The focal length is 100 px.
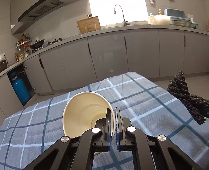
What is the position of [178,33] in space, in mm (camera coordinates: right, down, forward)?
(907, -658, 869)

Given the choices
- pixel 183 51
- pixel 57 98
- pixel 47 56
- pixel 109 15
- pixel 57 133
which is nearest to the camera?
pixel 57 133

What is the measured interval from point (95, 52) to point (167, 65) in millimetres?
948

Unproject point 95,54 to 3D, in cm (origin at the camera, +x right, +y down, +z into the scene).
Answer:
(-11.8, -36.8, 116.9)

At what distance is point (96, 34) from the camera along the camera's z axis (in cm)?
104.3

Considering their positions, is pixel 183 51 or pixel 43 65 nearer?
pixel 183 51

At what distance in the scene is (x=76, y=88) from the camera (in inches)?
57.15

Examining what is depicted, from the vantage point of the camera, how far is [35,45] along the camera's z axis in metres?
1.319

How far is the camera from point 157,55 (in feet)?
3.531

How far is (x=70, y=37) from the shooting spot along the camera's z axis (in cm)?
159.0

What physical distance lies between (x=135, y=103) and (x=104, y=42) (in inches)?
37.10

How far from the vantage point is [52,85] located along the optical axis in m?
1.481

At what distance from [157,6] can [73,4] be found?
1.471 metres

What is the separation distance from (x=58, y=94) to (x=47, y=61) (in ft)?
1.877

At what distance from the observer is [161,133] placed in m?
0.203

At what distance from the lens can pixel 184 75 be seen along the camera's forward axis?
1140 mm

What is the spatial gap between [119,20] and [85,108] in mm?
1638

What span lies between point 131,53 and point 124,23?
1.932 ft

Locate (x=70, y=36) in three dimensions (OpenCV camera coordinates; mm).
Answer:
(-616, -872, 1585)

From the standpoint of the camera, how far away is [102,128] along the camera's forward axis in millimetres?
83

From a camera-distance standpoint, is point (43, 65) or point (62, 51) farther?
point (43, 65)

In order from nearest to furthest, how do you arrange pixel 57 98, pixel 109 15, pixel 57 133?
pixel 57 133 < pixel 57 98 < pixel 109 15

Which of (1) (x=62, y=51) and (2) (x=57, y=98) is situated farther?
(1) (x=62, y=51)
